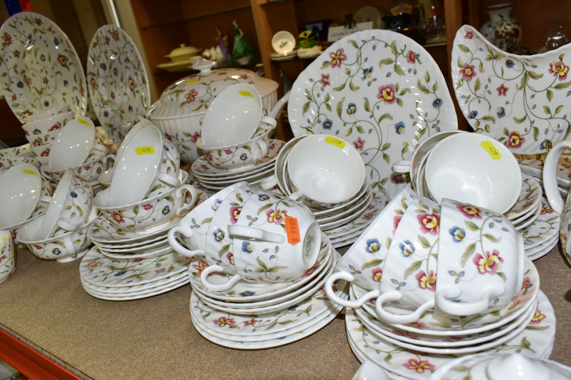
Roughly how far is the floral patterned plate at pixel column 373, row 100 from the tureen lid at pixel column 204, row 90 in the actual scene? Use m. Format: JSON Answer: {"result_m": 0.310}
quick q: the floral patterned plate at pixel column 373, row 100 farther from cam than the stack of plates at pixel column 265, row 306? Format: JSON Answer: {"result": true}
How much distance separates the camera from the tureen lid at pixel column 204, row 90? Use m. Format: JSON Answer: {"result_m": 0.964}
